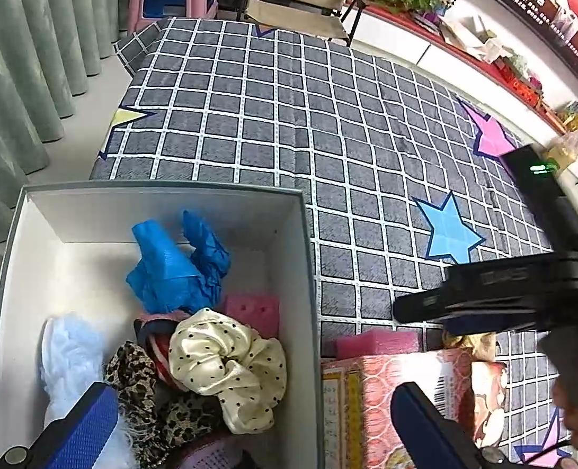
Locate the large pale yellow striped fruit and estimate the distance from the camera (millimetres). not visible
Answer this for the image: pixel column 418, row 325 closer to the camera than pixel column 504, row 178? yep
